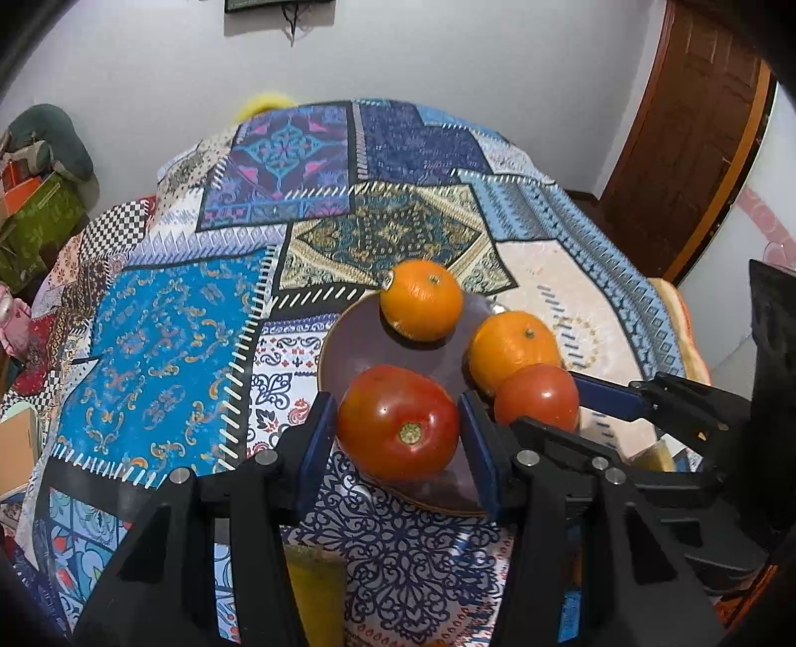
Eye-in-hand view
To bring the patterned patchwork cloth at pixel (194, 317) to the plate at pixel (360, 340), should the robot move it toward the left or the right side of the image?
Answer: right
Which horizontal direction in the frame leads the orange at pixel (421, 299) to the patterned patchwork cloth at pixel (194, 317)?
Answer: left
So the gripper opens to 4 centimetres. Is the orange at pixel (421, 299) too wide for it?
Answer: yep
